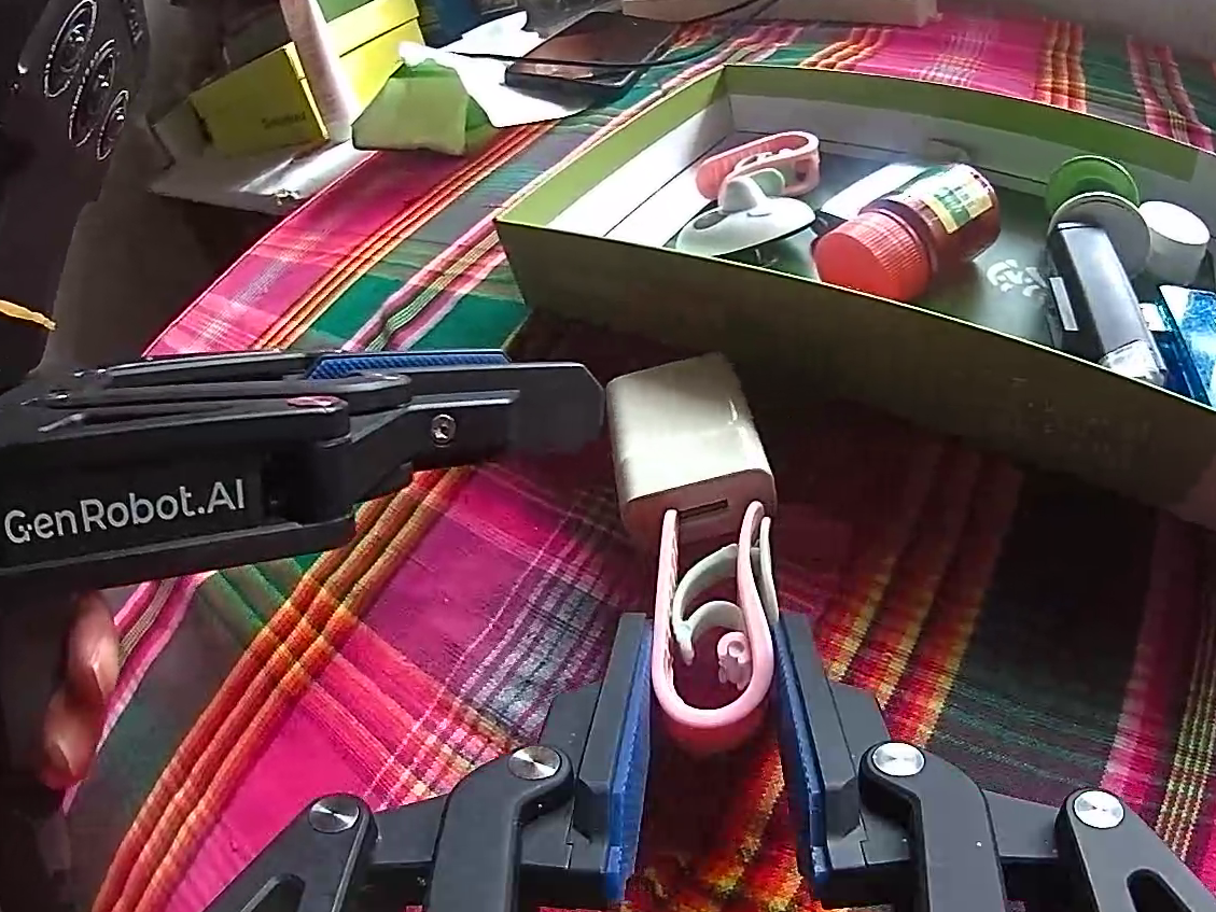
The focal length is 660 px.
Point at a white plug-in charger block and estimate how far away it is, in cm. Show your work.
Position in the image: (688, 448)
Opposite edges: (615, 463), (759, 439)
Apparent span = √((759 − 615)² + (463 − 439)²) = 146 px
True span ≈ 3.1 cm
Distance from the camera = focal length × true span / apparent span = 660 × 3.1 / 146 = 14.0 cm
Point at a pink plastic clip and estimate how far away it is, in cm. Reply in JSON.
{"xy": [791, 151], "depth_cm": 22.3}
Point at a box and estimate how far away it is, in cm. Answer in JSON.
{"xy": [958, 361], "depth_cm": 13.6}
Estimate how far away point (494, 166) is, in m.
0.31
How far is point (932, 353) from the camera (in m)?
0.14
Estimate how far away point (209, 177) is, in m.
0.53
